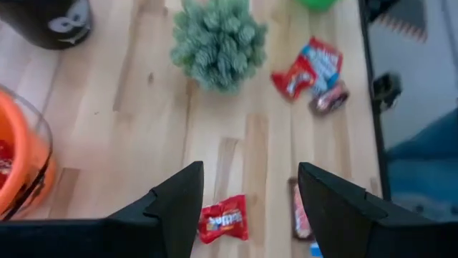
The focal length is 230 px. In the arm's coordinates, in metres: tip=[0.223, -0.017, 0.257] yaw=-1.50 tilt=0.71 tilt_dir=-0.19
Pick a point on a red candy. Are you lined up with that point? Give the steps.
Red candy: pixel (223, 216)
Spot straight below the gripper: (200, 199)
Error right in the picture ≈ 0.033 m
Error up in the picture ≈ -0.024 m
Picture right, in the arm's axes = (cos(yaw), sin(yaw)) = (cos(-1.50), sin(-1.50)) = (0.071, -0.997)
Picture up, in the arm's axes = (-sin(yaw), cos(yaw)) = (0.997, 0.071)
Move = error right × picture right + error up × picture up = 0.033 × (0.071, -0.997) + (-0.024) × (0.997, 0.071) = (-0.022, -0.035) m
New position = tip + move = (0.223, -0.017) + (-0.022, -0.035) = (0.201, -0.052) m
Length of the move = √((-0.022)² + (-0.035)²) = 0.041 m
Lined up (within 0.02 m)? 0.041 ≥ 0.02, so no
